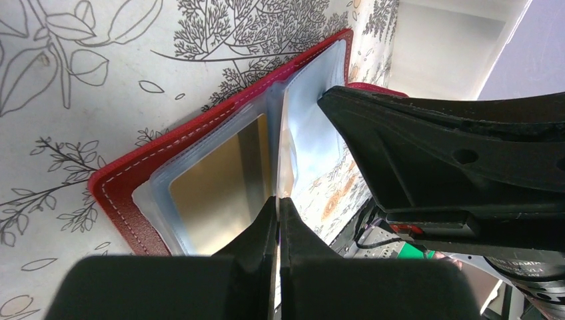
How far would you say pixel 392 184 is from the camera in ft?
0.55

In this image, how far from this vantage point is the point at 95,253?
0.10 metres

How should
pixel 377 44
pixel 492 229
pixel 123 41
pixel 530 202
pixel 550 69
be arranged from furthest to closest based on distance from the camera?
pixel 550 69, pixel 377 44, pixel 492 229, pixel 530 202, pixel 123 41

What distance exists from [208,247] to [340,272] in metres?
0.11

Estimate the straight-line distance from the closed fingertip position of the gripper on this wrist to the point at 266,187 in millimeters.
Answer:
13

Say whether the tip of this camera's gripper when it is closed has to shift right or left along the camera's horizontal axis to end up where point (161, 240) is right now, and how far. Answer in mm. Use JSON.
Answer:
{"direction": "left", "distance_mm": 47}

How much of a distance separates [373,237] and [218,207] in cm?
50.2

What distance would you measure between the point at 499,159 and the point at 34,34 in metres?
0.15

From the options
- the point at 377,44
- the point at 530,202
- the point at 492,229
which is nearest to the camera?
the point at 530,202

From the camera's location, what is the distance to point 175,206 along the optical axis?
0.349ft

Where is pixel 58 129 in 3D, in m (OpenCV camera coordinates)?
(-0.058, -0.009, 0.073)

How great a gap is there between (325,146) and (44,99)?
158mm

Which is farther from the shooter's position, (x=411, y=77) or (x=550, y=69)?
(x=550, y=69)

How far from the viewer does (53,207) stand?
0.08 metres

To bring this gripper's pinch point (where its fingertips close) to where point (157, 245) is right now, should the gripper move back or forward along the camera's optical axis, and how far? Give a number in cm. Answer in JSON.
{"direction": "back", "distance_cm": 3.3}

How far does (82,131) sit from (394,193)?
0.15 metres

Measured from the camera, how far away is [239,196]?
0.14m

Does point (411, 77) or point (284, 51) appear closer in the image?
point (284, 51)

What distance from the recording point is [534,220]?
0.12m

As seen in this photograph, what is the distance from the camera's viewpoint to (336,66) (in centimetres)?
16.7

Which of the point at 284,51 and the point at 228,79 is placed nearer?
the point at 228,79

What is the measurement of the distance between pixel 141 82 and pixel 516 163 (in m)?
0.14

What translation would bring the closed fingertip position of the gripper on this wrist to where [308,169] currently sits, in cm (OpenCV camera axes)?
(2.0, -1.5, 5.1)

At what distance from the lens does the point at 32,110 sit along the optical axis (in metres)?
0.07

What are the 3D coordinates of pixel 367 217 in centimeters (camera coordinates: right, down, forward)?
(15.3, 10.0, 52.4)

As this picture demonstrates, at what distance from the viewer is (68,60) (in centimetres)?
6.8

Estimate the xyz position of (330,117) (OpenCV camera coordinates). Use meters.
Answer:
(0.027, -0.026, 0.165)
